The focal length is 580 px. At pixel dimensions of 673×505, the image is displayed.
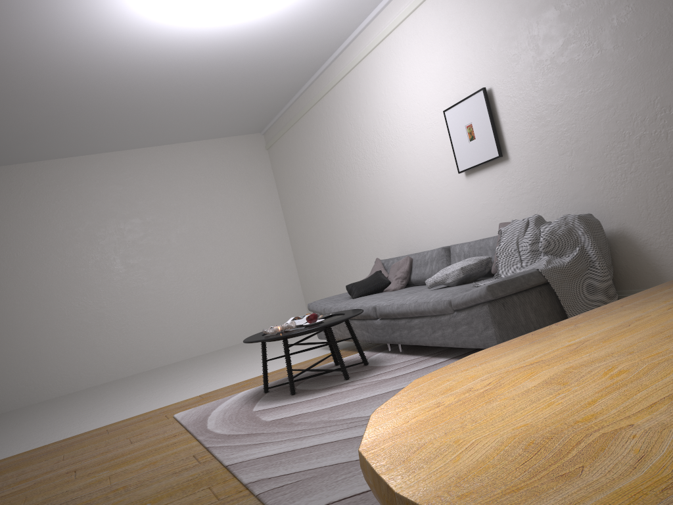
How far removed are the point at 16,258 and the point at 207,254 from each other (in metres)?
2.53

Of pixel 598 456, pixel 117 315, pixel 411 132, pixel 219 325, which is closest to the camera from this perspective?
pixel 598 456

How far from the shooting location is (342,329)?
543 cm

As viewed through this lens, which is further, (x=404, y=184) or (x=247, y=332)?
(x=247, y=332)

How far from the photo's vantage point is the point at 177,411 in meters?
4.61

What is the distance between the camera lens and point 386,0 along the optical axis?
560 centimetres

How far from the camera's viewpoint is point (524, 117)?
174 inches

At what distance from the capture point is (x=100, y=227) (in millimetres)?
8327

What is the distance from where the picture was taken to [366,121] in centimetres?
653

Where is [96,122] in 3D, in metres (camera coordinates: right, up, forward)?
(-3.21, 1.59, 7.10)

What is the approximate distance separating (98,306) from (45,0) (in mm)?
4930

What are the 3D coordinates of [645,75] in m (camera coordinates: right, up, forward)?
(1.72, 1.06, 3.50)

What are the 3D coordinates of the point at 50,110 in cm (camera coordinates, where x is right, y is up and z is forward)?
(-338, 155, 635)

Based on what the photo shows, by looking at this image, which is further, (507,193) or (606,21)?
(507,193)

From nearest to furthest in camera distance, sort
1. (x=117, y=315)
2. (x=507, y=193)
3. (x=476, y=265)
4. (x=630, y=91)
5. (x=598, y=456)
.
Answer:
(x=598, y=456) → (x=630, y=91) → (x=476, y=265) → (x=507, y=193) → (x=117, y=315)

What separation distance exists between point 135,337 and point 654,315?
873 cm

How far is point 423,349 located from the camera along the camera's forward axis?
4583mm

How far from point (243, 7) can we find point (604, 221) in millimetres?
3492

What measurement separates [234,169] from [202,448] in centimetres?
654

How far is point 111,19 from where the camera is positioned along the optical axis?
187 inches

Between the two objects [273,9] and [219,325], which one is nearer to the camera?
[273,9]

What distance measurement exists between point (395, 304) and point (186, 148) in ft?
18.9

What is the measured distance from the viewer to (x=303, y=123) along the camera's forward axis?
26.4 ft
